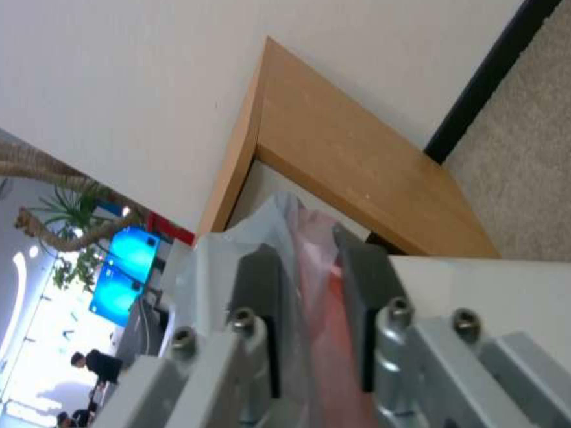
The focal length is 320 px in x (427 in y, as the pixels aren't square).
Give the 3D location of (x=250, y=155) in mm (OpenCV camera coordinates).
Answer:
(-34, -43, 313)

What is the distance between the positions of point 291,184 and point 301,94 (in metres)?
0.18

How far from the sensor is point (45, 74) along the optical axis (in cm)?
64.5

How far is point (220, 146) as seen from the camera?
2.320 ft

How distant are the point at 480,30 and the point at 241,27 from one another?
45.6 centimetres

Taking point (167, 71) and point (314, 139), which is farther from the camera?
point (167, 71)

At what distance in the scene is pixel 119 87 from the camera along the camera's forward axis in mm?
655

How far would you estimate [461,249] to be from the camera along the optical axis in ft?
1.47

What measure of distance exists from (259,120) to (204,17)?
13.50 inches

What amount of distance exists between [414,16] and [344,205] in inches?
15.91

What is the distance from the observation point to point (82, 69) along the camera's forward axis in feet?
2.10

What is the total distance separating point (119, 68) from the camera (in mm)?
638

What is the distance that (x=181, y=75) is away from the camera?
0.64 m

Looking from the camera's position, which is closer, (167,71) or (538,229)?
(538,229)

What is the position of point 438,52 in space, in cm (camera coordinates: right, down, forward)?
(30.1, -23.8, 62.1)

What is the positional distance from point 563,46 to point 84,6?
0.86m

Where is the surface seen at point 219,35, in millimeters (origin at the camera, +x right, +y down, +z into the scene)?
(-126, -257, 610)

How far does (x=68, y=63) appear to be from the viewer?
24.98 inches

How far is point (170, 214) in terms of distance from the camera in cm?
79.0

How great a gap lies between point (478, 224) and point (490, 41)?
0.27 m
